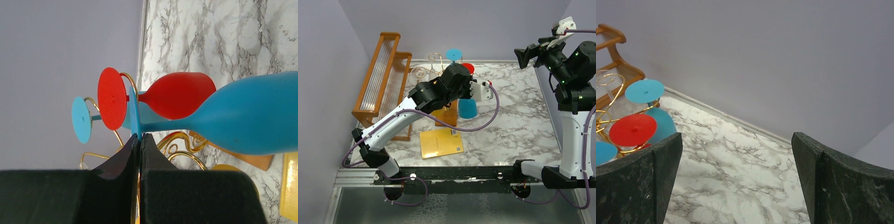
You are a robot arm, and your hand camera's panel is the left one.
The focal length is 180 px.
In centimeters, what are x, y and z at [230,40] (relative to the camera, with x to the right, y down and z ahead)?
(19.5, -17.9, 44.2)

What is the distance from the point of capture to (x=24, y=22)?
1.530 feet

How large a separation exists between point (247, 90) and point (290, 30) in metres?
0.306

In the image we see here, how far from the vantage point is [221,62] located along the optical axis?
464 millimetres

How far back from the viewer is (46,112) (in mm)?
557

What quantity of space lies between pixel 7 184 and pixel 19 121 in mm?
596

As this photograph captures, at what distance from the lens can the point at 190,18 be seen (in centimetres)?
52.1

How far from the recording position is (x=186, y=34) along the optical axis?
21.08 inches

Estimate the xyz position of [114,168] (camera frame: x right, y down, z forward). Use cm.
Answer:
(-1.6, 2.3, 8.0)

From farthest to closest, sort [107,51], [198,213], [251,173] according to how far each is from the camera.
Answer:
[107,51] → [251,173] → [198,213]

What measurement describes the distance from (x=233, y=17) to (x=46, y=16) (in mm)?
488

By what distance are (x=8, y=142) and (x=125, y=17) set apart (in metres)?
0.543

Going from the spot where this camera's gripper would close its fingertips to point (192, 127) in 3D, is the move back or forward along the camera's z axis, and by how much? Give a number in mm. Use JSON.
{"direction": "forward", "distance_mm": 21}

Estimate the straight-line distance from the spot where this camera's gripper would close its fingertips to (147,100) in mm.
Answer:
111

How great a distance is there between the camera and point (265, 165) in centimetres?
39.4

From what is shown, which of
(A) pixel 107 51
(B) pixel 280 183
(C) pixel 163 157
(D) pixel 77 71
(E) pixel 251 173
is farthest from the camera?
(A) pixel 107 51

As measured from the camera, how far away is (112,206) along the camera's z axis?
5.3cm

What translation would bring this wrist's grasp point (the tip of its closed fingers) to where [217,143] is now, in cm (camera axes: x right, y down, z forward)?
(6.9, 0.8, 2.0)

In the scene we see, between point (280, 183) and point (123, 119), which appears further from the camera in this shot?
point (280, 183)

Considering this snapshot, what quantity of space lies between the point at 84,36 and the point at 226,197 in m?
0.639

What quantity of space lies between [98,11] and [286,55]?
53.5 cm

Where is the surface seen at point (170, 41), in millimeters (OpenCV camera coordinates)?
(64, -234, 584)

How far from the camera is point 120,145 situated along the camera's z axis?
780mm

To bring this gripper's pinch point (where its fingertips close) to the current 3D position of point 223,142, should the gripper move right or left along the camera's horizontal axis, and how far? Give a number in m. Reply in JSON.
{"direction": "right", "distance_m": 0.073}

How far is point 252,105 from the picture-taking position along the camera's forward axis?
0.153 metres

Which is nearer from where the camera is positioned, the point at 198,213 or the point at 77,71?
the point at 198,213

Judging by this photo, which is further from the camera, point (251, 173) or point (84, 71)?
point (84, 71)
